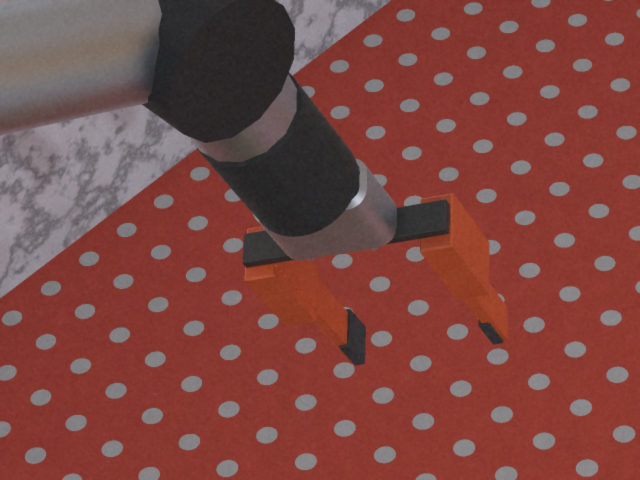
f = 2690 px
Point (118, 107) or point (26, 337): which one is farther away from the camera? point (26, 337)
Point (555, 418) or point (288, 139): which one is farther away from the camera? point (555, 418)
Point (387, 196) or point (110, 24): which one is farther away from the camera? point (387, 196)
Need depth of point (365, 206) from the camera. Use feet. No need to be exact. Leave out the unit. 4
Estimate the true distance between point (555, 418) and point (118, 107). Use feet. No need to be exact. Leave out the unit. 2
